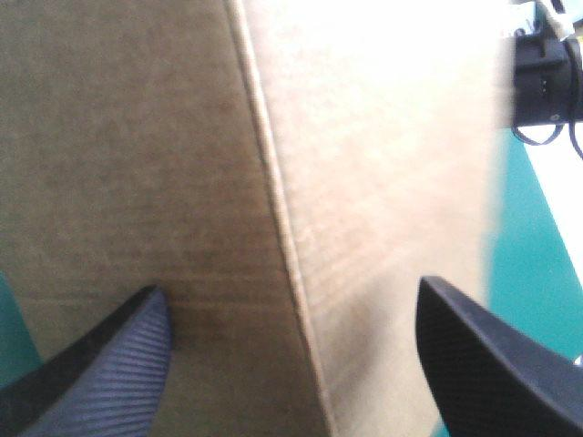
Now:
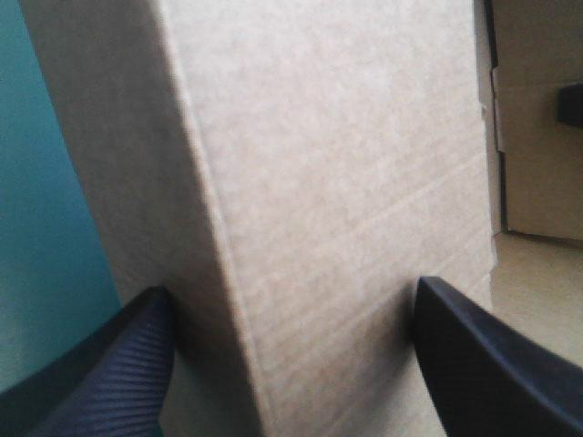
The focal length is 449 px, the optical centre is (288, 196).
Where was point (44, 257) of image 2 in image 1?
out of view
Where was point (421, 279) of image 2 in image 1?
on the gripper
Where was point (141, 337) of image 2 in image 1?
on the gripper
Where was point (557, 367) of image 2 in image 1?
on the gripper
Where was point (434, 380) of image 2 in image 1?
on the gripper
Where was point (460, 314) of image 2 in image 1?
on the gripper
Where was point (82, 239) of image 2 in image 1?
out of view
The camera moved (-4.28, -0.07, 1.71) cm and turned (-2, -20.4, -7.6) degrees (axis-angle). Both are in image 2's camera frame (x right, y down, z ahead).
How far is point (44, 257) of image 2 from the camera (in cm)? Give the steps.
In image 1: out of view, so can't triangulate
Depth: about 32.4 cm
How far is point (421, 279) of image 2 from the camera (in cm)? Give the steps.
In image 1: it moves with the camera, so can't triangulate
Depth: about 11.5 cm
